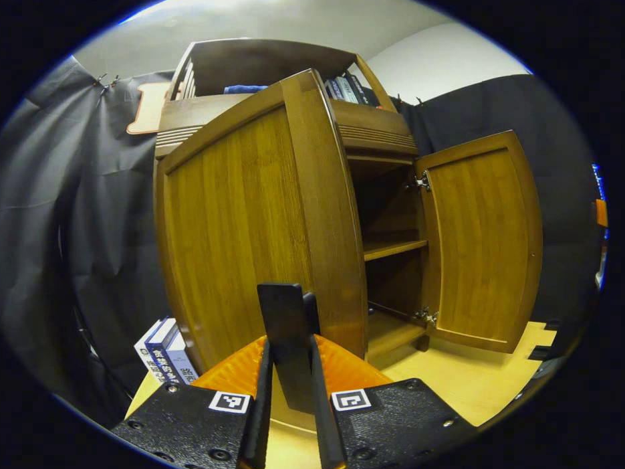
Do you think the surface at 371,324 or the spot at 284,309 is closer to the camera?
the spot at 284,309
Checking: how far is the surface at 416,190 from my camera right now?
44.0 centimetres
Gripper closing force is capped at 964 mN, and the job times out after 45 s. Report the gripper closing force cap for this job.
The gripper closing force is capped at 964 mN.
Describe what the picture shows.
A fisheye view shows a black and orange gripper in front of a brown cabinet with its doors open, with dark curtains behind it and some books nearby.
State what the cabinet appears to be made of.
The cabinet appears to be made of wood.
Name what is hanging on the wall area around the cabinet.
Black fabric curtains
